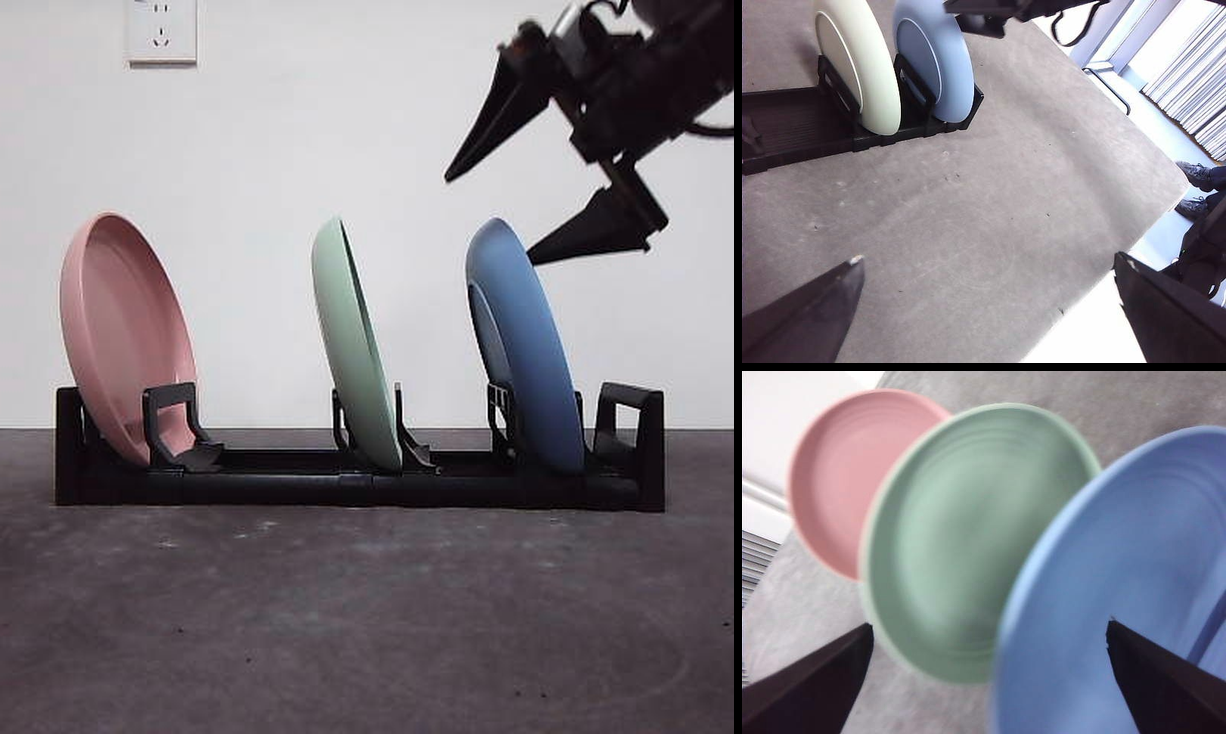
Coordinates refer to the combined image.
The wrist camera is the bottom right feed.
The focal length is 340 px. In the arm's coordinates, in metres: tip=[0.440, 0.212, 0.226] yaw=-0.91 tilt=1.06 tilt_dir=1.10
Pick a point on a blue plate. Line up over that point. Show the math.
Blue plate: at (1127, 591)
Where the gripper would land: (1144, 698)
Offset right in the image ≈ 0.035 m (as if seen from straight overhead; perspective puts the point's pixel left of the landing spot)
Offset up in the image ≈ 0.031 m
Image right, in the arm's axes = (cos(yaw), sin(yaw)) = (cos(-0.91), sin(-0.91)) = (0.614, -0.790)
Image up, in the arm's axes = (-sin(yaw), cos(yaw)) = (0.790, 0.614)
Move = offset right × image right + offset up × image up = 0.035 × (0.614, -0.790) + 0.031 × (0.790, 0.614) = (0.046, -0.009) m
Goal = tip + move = (0.440, 0.212) + (0.046, -0.009) = (0.486, 0.203) m
Length of the move = √(0.046² + (-0.009)²) = 0.047 m
Lined up before moving (within 0.02 m)? 0.047 ≥ 0.02, so no
